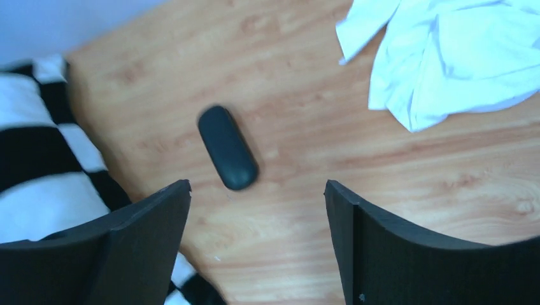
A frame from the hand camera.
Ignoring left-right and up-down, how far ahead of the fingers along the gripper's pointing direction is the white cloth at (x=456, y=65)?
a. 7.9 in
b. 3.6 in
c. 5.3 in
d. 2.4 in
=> a
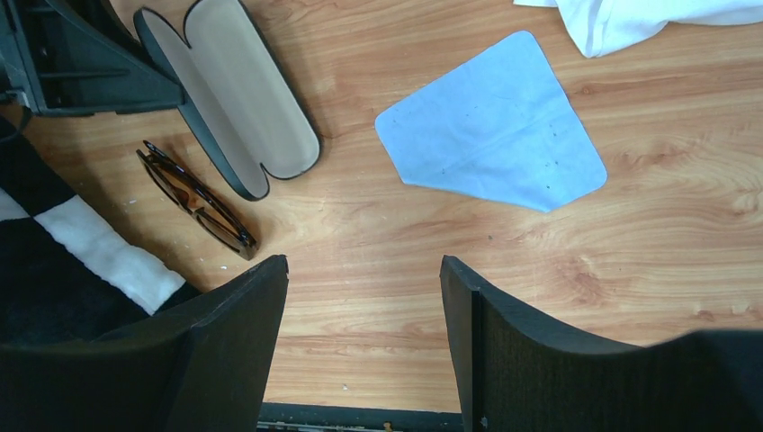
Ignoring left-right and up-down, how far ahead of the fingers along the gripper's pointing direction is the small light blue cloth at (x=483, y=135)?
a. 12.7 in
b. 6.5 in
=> b
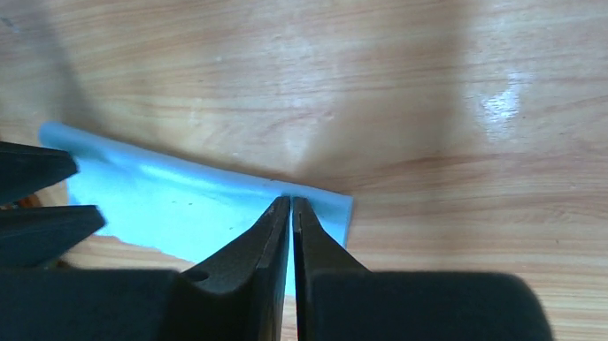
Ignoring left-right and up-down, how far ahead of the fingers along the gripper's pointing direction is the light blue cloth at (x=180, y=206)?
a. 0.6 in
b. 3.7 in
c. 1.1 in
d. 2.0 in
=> a
